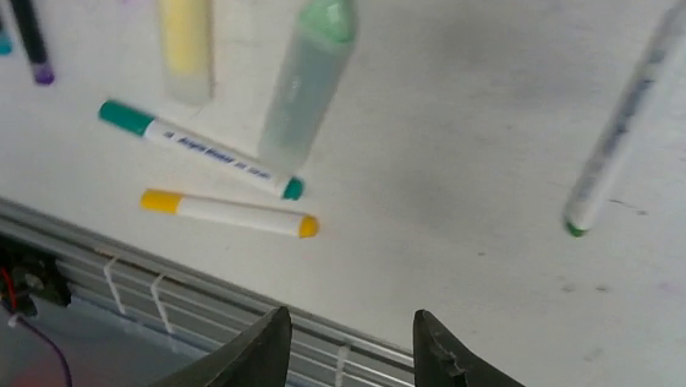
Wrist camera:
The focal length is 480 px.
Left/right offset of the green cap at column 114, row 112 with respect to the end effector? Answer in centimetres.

Left by 13.9 cm

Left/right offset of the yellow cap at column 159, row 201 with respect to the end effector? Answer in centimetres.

Left by 12.9 cm

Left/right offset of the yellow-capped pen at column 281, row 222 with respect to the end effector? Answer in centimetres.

Left by 4.6 cm

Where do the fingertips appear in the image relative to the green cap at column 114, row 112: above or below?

Below

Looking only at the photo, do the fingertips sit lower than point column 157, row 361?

No

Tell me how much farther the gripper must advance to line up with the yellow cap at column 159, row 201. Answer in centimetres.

14.2 cm

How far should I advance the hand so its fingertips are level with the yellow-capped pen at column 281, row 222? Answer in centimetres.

11.4 cm

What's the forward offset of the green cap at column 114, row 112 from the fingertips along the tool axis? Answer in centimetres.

15.4 cm

